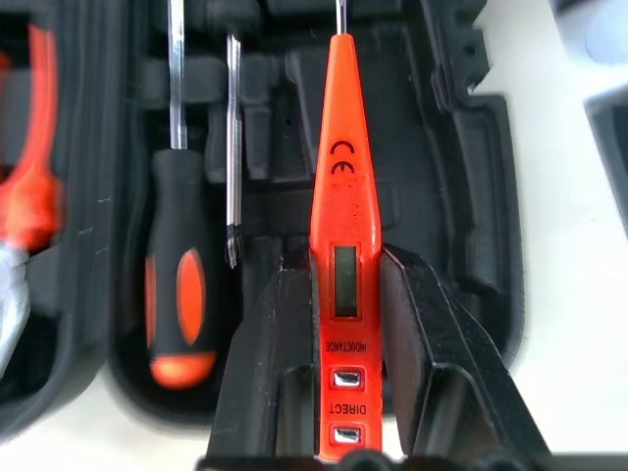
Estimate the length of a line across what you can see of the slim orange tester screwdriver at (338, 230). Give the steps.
Actual size ~ 1.7 cm
Edges: (310, 230), (381, 230)
Apparent size = 381 - 310 = 71 px
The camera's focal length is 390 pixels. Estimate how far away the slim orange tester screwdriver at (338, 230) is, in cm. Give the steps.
Depth = focal length * actual size / apparent size = 390 * 1.7 / 71 = 9.3 cm
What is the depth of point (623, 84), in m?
0.167
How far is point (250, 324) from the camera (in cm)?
6.7
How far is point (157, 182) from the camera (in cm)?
14.4
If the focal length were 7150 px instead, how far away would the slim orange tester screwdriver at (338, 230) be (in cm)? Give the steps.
Depth = focal length * actual size / apparent size = 7150 * 1.7 / 71 = 171.2 cm
